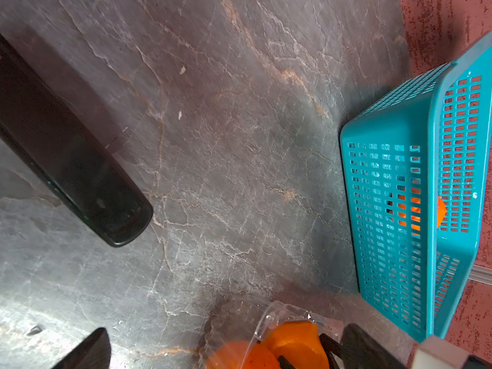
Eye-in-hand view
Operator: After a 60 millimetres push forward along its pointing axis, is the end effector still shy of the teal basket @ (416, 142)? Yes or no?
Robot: Yes.
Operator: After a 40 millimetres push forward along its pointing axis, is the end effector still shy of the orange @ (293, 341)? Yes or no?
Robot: Yes.
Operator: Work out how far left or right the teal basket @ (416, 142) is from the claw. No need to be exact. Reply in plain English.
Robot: Lining my fingers up with the teal basket @ (416, 142) takes a sideways move of 7 inches to the right.
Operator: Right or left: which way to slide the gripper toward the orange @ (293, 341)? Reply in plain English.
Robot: Compared with the jaws, the orange @ (293, 341) is off to the right.
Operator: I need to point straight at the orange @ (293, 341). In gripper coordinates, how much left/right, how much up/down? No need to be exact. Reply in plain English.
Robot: The in-plane displacement from the gripper axis to the orange @ (293, 341) amounts to 2 inches to the right and 5 inches down.
